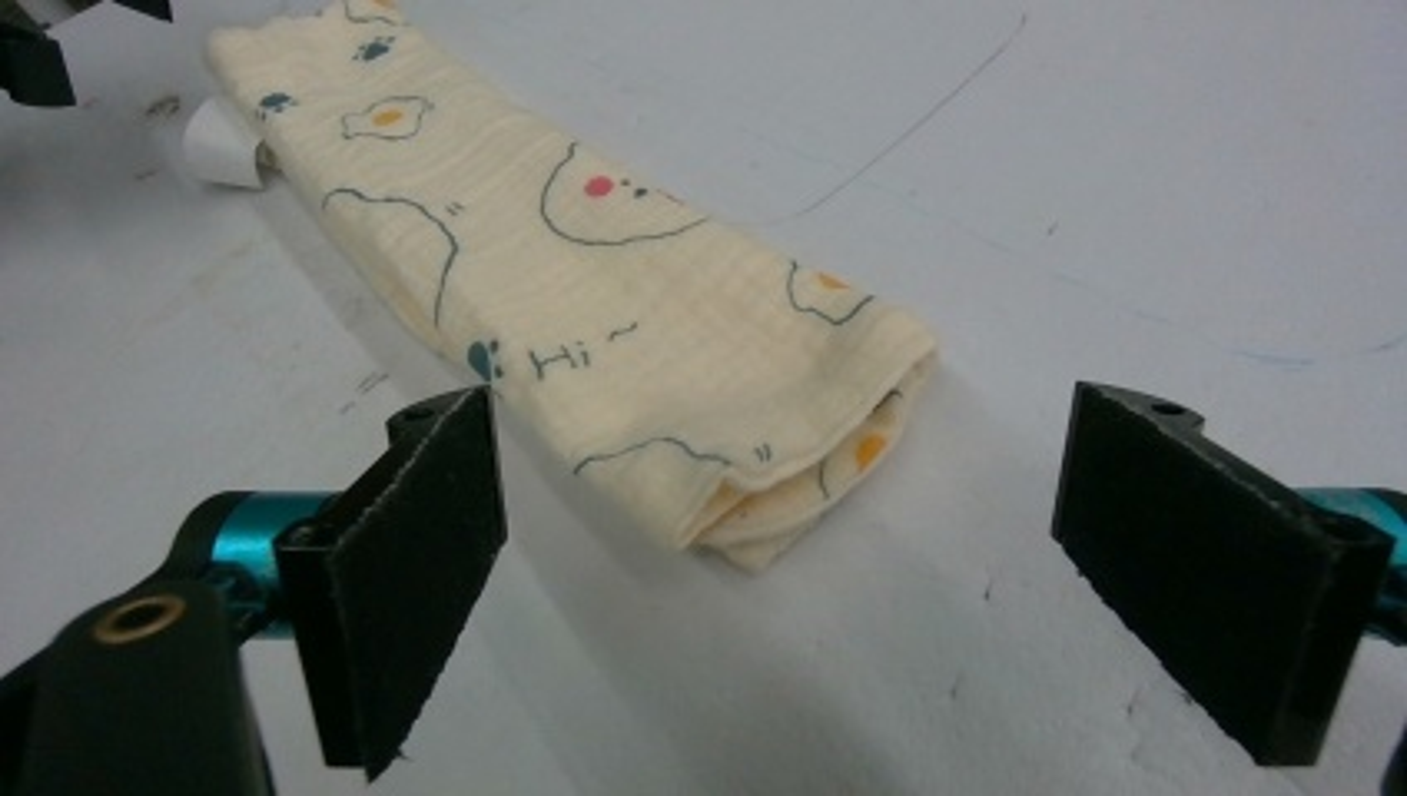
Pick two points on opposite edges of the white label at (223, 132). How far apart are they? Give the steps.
Actual size ≈ 3.3 cm
Endpoints: (223, 97), (223, 184)
Size in pixels = 184 - 97 = 87 px
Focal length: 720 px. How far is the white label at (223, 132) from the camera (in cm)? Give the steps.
Depth = focal length * actual size / size in pixels = 720 * 3.3 / 87 = 27.3 cm
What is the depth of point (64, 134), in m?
0.330
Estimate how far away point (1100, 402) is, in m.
0.090
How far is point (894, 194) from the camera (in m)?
0.201
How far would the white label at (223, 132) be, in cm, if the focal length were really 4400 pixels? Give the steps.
Depth = focal length * actual size / size in pixels = 4400 * 3.3 / 87 = 166.9 cm
